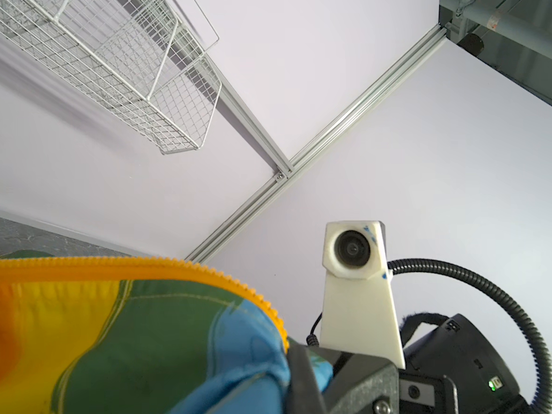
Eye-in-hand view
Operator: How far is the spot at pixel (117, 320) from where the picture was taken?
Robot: It's about 92 mm away.
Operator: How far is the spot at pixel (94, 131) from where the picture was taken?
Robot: It's about 520 mm away.
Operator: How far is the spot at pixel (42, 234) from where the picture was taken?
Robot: It's about 535 mm away.
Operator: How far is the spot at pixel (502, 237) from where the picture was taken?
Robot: It's about 680 mm away.
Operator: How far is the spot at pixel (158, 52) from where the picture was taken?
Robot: It's about 478 mm away.
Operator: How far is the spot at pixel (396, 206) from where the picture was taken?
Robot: It's about 775 mm away.
